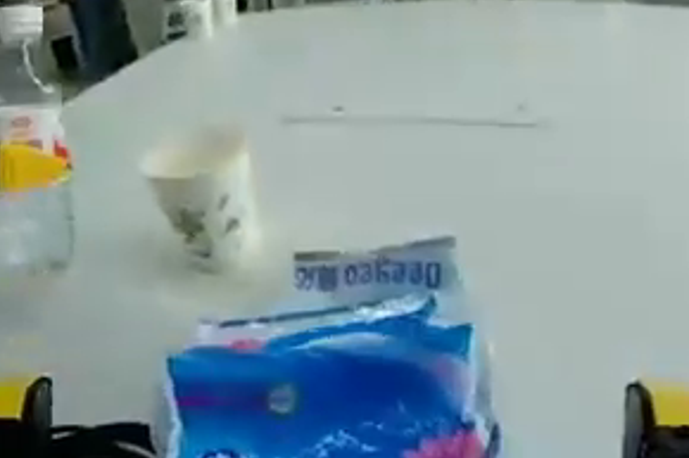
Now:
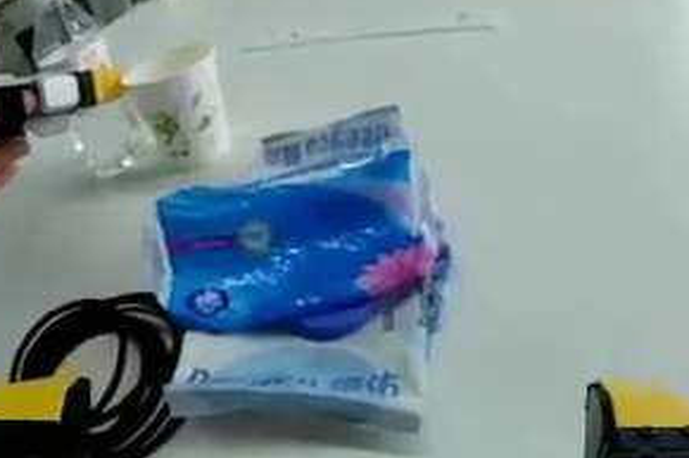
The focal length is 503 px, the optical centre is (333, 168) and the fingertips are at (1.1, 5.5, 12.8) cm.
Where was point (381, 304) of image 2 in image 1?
out of view
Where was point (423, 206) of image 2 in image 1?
[477, 384]
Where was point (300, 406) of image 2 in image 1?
out of view
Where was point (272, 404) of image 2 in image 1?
out of view
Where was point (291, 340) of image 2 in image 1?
out of view
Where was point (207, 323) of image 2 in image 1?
out of view
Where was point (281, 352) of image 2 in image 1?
out of view
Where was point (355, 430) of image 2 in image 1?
out of view
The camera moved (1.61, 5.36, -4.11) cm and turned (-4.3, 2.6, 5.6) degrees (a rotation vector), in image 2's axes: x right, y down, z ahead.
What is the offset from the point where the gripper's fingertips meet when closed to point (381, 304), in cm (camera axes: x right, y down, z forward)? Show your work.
Same point in image 1: out of view, so can't triangulate
Depth ≈ 22.1 cm
Right of the camera ≈ 2.2 cm
Down from the camera ≈ 6.2 cm
Offset = (right, down, depth) − fingertips = (2.2, 6.2, 22.1) − (1.1, 5.5, 12.8) = (1.1, 0.7, 9.3) cm
Between the fingers? no
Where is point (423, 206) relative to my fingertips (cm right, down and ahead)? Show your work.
Same point in image 1: (477, 384)
Lens distortion: too large to triangulate
Depth ≈ 24.7 cm
Right of the camera = (x − centre x) × depth / focal length = (423 − 333) × 24.7 / 503 = 4.4 cm
Down from the camera = (y − centre y) × depth / focal length = (206 − 168) × 24.7 / 503 = 1.9 cm
Offset = (right, down, depth) − fingertips = (4.4, 1.9, 24.7) − (1.1, 5.5, 12.8) = (3.3, -3.6, 11.9) cm
Between the fingers? no
